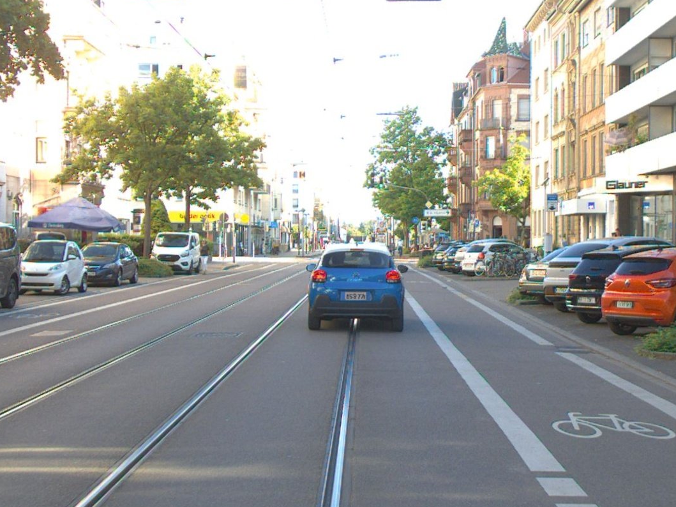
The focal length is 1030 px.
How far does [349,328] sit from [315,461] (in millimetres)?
11161

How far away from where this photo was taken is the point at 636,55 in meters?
47.7

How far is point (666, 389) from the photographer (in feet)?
36.8

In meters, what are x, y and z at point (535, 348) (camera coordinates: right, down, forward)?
(3.06, 1.40, 15.82)

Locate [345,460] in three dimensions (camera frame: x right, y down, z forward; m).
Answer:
(0.05, 1.41, 7.36)

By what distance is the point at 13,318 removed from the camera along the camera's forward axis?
2208 cm

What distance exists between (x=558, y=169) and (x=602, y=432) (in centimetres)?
5904

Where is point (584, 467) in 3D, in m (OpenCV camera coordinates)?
(1.71, 1.42, 7.10)

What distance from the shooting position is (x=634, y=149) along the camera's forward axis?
44884 mm

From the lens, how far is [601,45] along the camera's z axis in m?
53.9

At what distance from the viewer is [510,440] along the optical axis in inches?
317

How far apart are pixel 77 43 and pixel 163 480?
50.7 m

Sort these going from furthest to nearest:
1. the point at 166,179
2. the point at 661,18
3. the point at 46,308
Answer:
the point at 166,179
the point at 661,18
the point at 46,308

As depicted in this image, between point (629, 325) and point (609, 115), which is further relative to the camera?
point (609, 115)

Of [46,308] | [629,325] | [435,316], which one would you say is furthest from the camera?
[46,308]

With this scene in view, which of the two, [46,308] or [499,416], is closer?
[499,416]

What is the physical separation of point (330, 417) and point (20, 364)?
18.7ft

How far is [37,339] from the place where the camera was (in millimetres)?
16781

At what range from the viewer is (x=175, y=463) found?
288 inches

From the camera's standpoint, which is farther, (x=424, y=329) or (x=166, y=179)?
(x=166, y=179)

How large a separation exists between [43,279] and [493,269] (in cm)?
1893

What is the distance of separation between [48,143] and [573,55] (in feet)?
100

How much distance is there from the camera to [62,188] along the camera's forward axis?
54.4 meters
